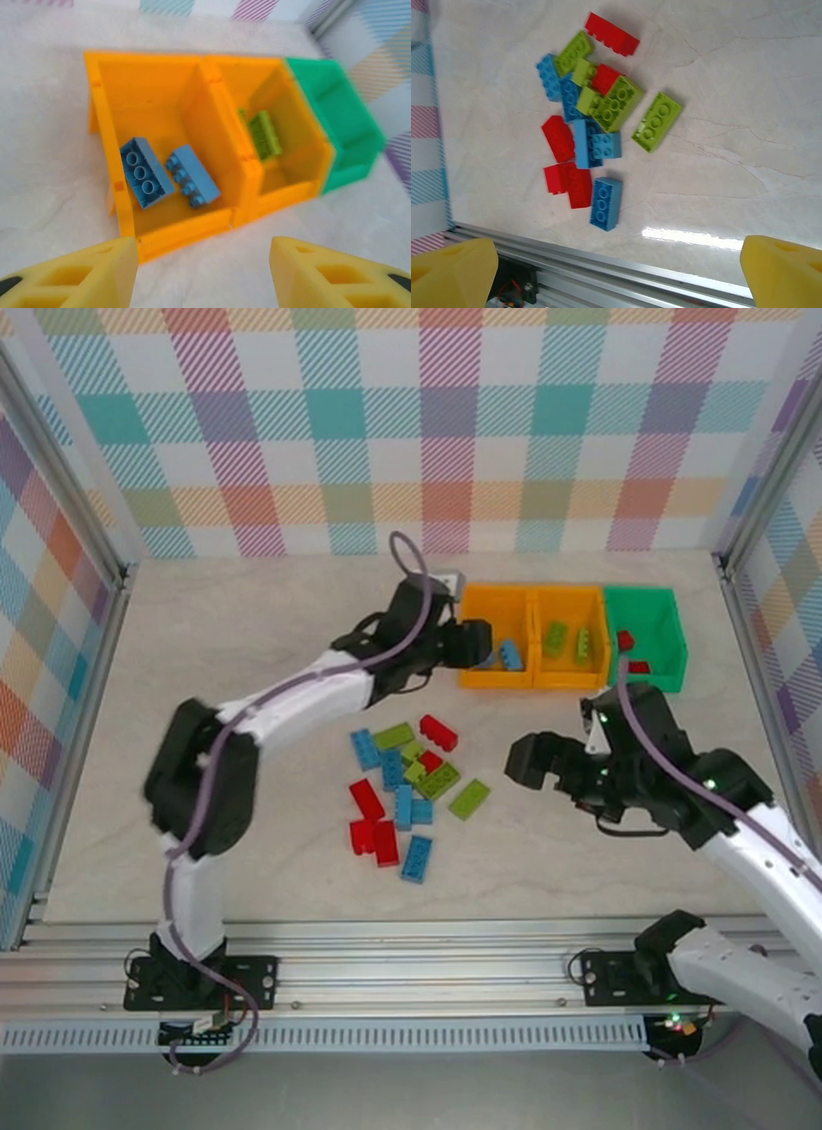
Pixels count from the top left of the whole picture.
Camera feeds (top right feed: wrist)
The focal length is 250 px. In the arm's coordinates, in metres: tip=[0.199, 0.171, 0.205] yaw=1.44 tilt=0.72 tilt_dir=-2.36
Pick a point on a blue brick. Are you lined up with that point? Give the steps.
Blue brick: pixel (605, 203)
Where the gripper would land if it went straight down: (728, 180)
Error right in the picture ≈ -0.141 m
Error up in the picture ≈ -0.038 m
Picture right, in the arm's axes = (cos(yaw), sin(yaw)) = (cos(1.44), sin(1.44)) = (0.130, 0.991)
Picture up, in the arm's axes = (-sin(yaw), cos(yaw)) = (-0.991, 0.130)
Move = error right * picture right + error up * picture up = -0.141 * (0.130, 0.991) + (-0.038) * (-0.991, 0.130) = (0.019, -0.145) m
Target = tip + move = (0.199, 0.171) + (0.019, -0.145) = (0.218, 0.026) m
Distance to move = sqrt(0.019^2 + (-0.145)^2) = 0.146 m
Lined up (within 0.02 m)? 0.146 >= 0.02, so no
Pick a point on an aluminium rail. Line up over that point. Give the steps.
Aluminium rail: pixel (603, 273)
Where the gripper would land if it went straight down: (728, 180)
Error right in the picture ≈ -0.170 m
Error up in the picture ≈ -0.150 m
Picture right, in the arm's axes = (cos(yaw), sin(yaw)) = (cos(1.44), sin(1.44)) = (0.130, 0.991)
Picture up, in the arm's axes = (-sin(yaw), cos(yaw)) = (-0.991, 0.130)
Move = error right * picture right + error up * picture up = -0.170 * (0.130, 0.991) + (-0.150) * (-0.991, 0.130) = (0.127, -0.188) m
Target = tip + move = (0.199, 0.171) + (0.127, -0.188) = (0.326, -0.017) m
Distance to move = sqrt(0.127^2 + (-0.188)^2) = 0.227 m
Lined up before moving (within 0.02 m)? 0.227 >= 0.02, so no
